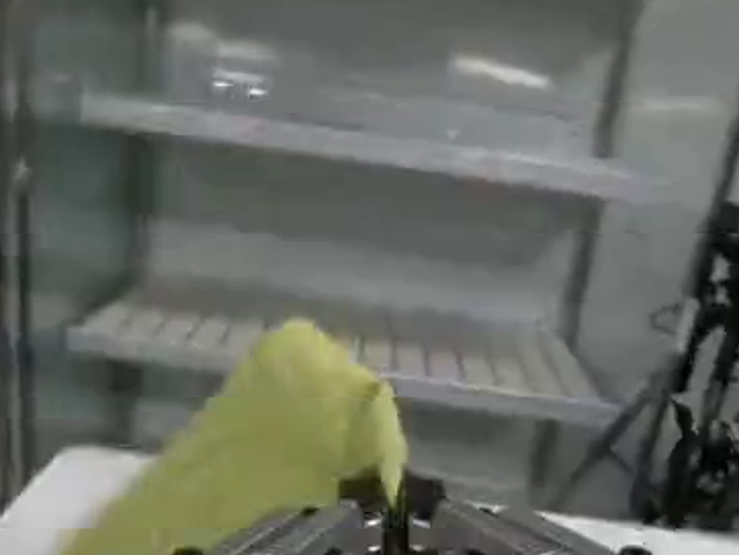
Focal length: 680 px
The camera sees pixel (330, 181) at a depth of 4.6 feet.
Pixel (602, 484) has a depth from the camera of 3.7 feet.
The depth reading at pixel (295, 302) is 4.5 feet.
